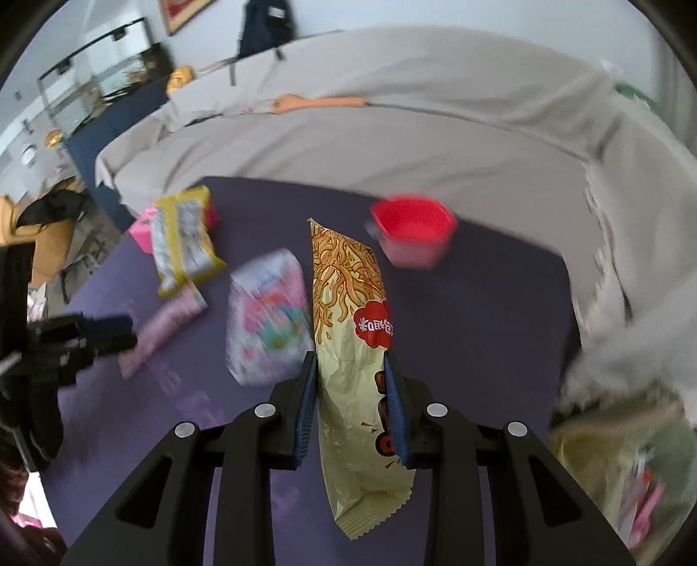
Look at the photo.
What's the length of the vector from the spot at (355, 350) to the spot at (445, 272) in millimetres? Reply in plain English. Straight-line distance, the spot at (355, 350) to the spot at (445, 272): 143 mm.
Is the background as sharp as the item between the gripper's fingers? No, the background looks blurrier than the item in the gripper.
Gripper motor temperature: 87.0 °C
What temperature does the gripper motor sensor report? The gripper motor temperature is 87.0 °C.
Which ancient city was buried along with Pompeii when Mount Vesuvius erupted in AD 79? Herculaneum was also buried by the eruption of Mount Vesuvius in AD 79.
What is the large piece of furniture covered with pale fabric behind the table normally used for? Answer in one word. Sitting
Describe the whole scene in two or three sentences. A black gripper holds a yellow snack packet with noodles pictured on it above a dark purple table. Other wrapped packets and a red and pink container sit on the table, and a sofa draped in pale fabric stands behind it. Part of another black gripper shows at the left, and a bag with things in it is at the lower right.
